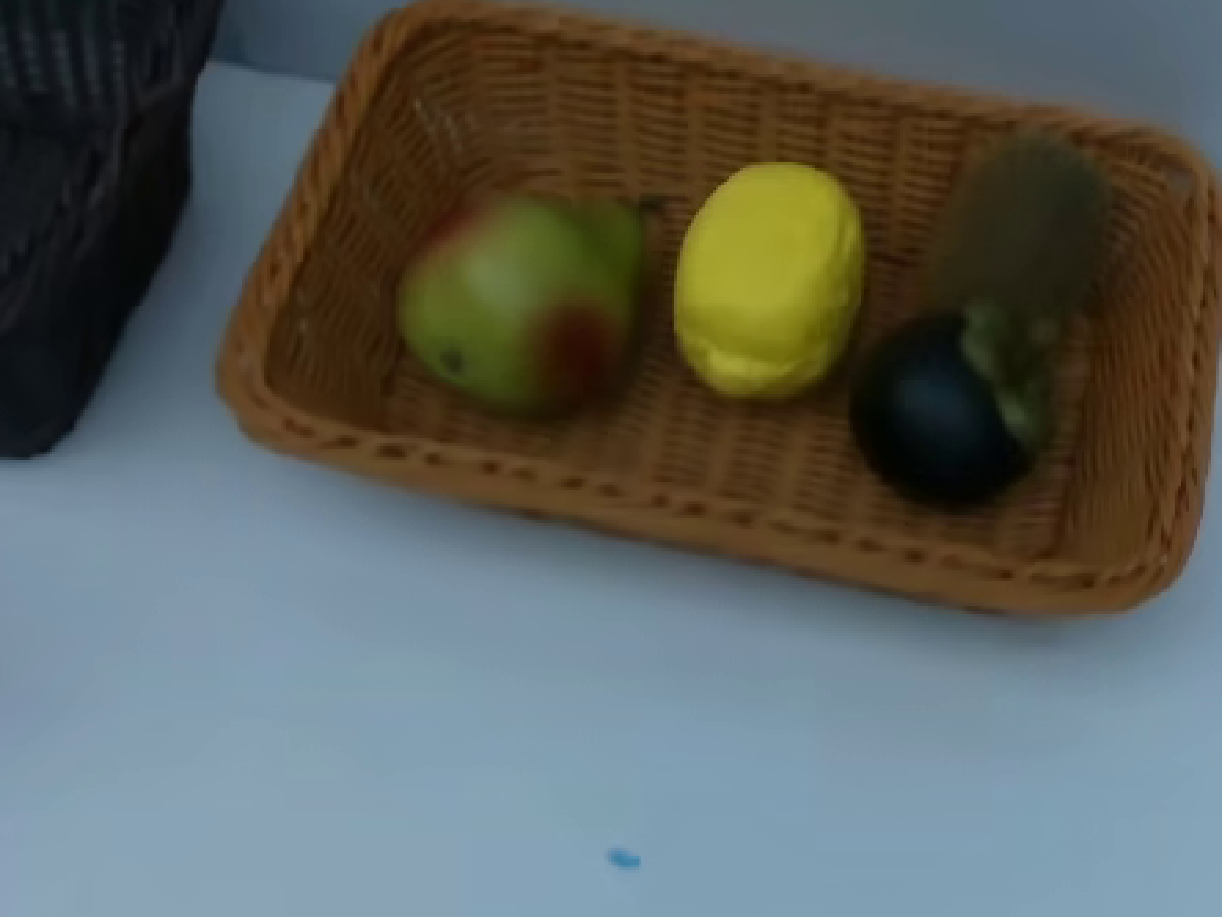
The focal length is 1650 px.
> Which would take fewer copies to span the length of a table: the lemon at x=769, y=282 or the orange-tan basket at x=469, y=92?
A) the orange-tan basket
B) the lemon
A) the orange-tan basket
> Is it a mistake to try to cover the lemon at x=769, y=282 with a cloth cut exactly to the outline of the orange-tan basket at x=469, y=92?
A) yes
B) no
B) no
